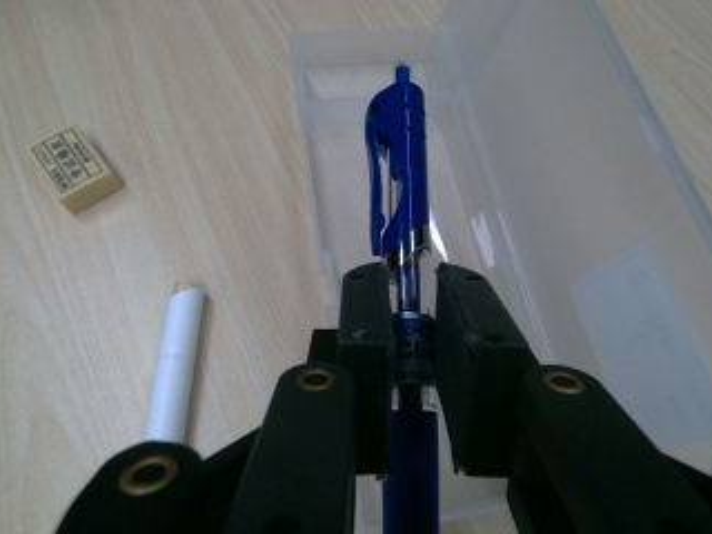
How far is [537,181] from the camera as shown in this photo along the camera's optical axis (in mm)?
175

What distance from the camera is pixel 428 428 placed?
86 millimetres

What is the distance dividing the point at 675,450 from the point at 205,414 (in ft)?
0.476

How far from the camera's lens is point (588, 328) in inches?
6.06

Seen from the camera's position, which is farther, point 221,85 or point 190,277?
point 221,85

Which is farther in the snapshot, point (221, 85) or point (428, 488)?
point (221, 85)

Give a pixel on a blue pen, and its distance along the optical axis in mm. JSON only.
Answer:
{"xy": [399, 167], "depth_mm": 100}

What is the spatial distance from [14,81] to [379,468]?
255mm

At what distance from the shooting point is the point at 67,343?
179mm

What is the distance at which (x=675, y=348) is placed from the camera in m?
0.124

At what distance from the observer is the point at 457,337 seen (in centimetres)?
7.7

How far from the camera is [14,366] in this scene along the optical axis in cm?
17.4

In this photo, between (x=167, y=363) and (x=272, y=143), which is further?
(x=272, y=143)

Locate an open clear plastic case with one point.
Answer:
(561,223)

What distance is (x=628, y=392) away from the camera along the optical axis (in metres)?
0.139

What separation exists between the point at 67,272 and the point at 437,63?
19.7cm

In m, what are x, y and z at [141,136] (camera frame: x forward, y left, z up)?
(0.220, 0.097, 0.059)

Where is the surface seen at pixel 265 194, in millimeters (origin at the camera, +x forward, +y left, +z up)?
(212, 39, 32)

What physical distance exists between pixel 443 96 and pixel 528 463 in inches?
8.27
